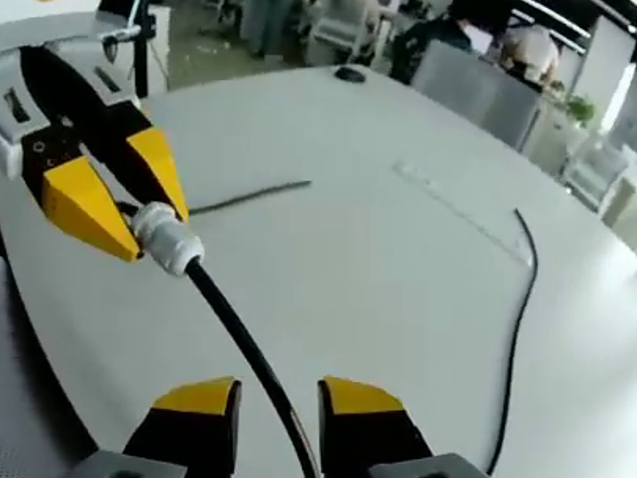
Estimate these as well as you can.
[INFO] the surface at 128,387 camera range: 21.7 cm
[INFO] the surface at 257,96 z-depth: 67.1 cm
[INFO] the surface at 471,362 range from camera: 33.0 cm
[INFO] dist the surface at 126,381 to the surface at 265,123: 49.8 cm
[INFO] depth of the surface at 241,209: 40.2 cm
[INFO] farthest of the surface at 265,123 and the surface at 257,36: the surface at 257,36
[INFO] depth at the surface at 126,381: 22.0 cm
